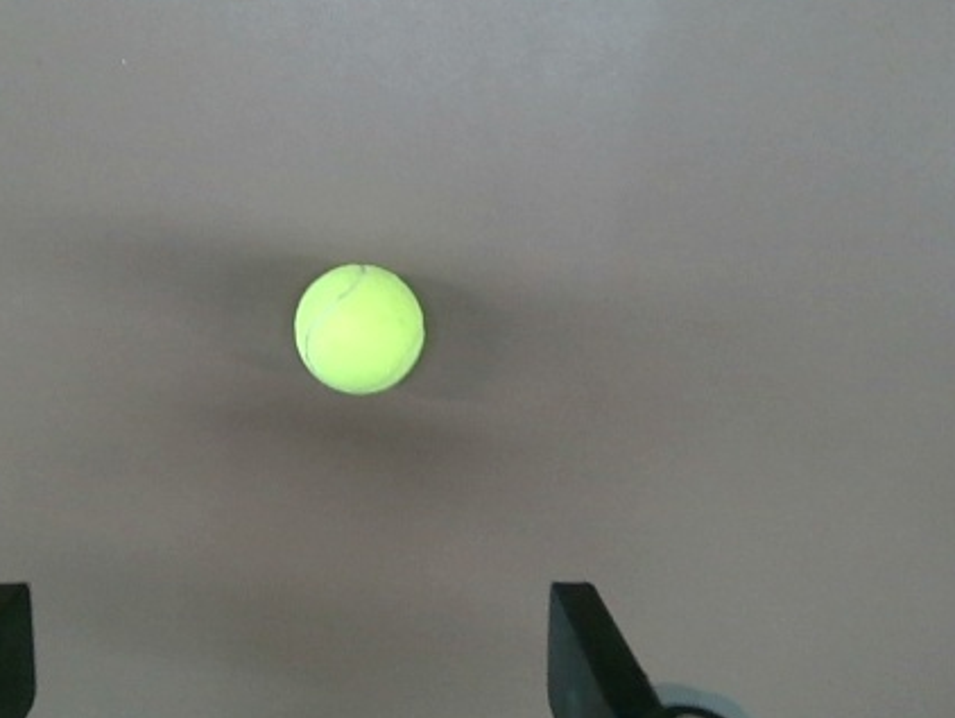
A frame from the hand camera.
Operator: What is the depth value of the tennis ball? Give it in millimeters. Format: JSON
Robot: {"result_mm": 429}
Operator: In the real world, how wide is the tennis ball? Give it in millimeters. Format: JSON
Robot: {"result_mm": 65}
